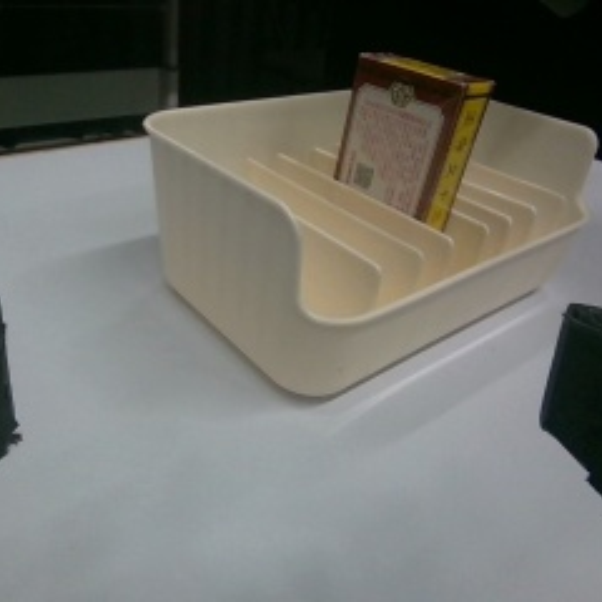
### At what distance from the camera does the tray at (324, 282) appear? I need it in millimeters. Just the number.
244

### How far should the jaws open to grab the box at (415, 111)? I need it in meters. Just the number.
0.064

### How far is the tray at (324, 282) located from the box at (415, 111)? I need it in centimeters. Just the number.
9.6

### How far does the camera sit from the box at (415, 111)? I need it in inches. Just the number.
10.2

